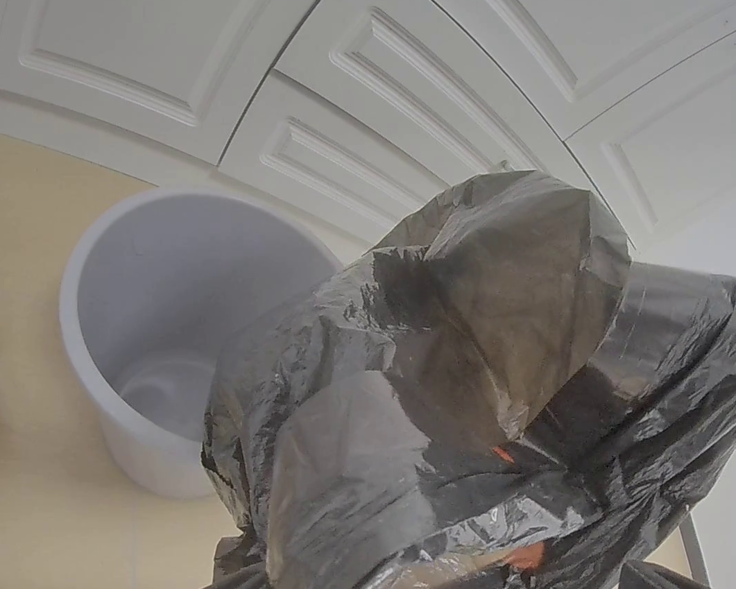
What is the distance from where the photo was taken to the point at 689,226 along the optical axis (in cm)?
63.7

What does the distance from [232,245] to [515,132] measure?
43.6 cm

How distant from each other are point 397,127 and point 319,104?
0.114 meters

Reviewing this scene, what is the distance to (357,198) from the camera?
630 mm

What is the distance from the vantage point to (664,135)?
492mm

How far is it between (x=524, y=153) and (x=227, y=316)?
0.493 meters

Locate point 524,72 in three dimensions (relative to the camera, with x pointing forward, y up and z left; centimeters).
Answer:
(45.6, 32.7, -19.9)

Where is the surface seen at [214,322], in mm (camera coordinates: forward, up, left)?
(405, -25, 174)

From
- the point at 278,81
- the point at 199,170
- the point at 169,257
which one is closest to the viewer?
the point at 169,257

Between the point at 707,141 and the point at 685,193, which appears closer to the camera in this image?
the point at 707,141

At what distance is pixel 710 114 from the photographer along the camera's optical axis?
438 millimetres

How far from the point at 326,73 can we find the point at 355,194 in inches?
8.12

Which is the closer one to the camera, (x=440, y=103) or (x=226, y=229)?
(x=226, y=229)

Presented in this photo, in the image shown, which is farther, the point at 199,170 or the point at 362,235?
the point at 362,235

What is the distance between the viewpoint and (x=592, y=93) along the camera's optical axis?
0.464 metres

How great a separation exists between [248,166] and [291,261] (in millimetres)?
296

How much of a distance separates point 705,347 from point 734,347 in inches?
0.51

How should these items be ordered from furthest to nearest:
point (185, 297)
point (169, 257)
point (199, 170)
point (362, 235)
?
point (362, 235)
point (199, 170)
point (185, 297)
point (169, 257)

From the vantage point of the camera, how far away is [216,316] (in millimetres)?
400

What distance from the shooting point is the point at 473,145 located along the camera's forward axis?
541 mm

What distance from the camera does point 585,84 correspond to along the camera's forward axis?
456mm

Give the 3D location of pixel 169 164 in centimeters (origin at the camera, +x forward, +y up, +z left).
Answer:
(55.5, 21.3, 31.4)

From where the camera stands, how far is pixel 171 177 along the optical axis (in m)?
0.573
